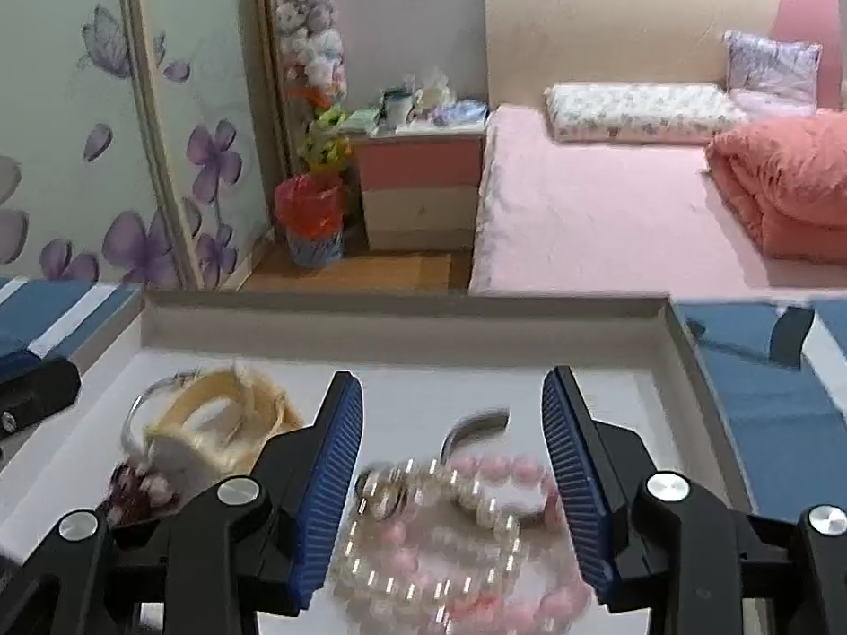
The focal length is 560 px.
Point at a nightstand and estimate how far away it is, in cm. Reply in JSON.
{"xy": [416, 175], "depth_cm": 187.0}
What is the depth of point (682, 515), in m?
0.063
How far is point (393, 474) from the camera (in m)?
0.198
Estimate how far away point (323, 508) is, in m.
0.079
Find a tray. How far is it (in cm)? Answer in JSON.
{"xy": [432, 360], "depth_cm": 29.0}
